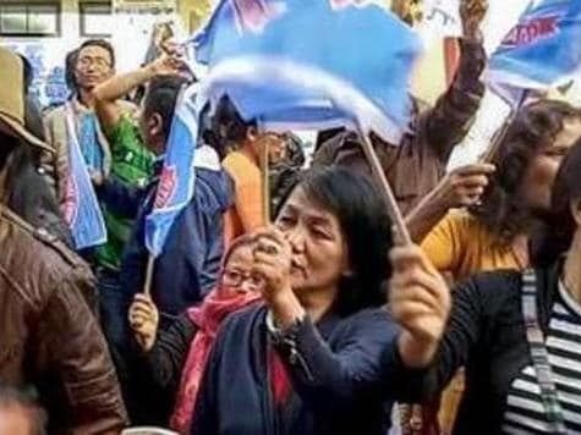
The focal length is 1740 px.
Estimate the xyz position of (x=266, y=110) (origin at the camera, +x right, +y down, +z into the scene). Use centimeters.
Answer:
(-4, -18, 299)

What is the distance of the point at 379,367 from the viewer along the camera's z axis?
278 cm

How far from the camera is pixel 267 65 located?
2.99 meters

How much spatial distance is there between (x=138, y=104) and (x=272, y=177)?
5.11 ft

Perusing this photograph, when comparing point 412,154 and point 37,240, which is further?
point 412,154

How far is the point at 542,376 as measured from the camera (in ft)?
9.07

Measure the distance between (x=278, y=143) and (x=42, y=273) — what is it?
9.96 ft

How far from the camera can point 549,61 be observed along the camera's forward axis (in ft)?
11.7

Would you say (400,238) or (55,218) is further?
(55,218)

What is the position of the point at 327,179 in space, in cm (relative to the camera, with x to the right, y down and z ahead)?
(7, -7, 317)

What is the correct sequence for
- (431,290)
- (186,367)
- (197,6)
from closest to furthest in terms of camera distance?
(431,290) < (186,367) < (197,6)

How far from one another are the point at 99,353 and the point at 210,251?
6.62ft

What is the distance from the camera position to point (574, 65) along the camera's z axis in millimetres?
3559

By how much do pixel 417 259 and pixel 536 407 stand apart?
38 centimetres

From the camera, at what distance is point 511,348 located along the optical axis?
9.20 feet

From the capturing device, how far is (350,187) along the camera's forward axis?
317 centimetres

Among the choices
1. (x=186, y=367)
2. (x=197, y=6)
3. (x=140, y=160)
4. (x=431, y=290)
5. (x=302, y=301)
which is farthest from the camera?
(x=197, y=6)

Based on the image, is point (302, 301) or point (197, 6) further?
point (197, 6)

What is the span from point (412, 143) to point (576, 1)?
0.87 meters

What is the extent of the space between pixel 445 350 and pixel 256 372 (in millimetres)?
412

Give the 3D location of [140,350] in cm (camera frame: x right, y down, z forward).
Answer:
(-36, 32, 422)

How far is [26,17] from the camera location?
2314 centimetres

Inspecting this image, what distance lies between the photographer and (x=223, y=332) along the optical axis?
3.20m
